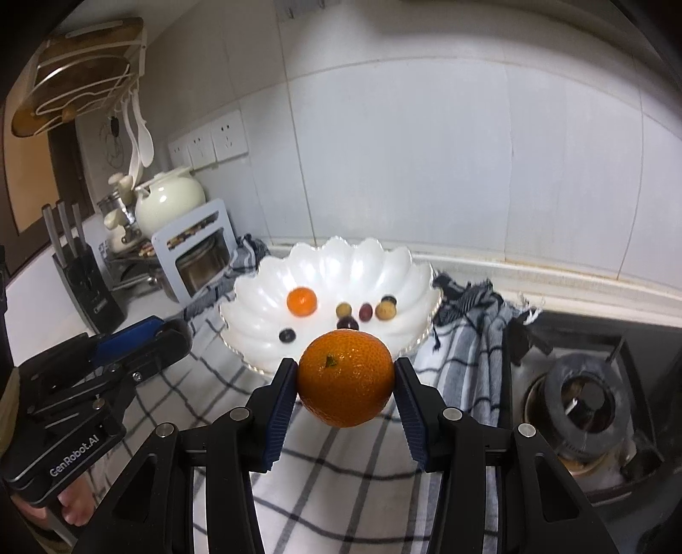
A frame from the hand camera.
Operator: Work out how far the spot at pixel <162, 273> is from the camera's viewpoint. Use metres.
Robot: About 0.414 m.
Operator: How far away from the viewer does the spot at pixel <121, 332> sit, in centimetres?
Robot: About 11.9 cm.
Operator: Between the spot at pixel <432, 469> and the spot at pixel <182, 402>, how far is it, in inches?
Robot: About 13.0 in.
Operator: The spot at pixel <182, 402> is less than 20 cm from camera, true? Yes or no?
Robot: No.
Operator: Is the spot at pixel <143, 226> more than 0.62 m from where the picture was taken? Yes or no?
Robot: No.
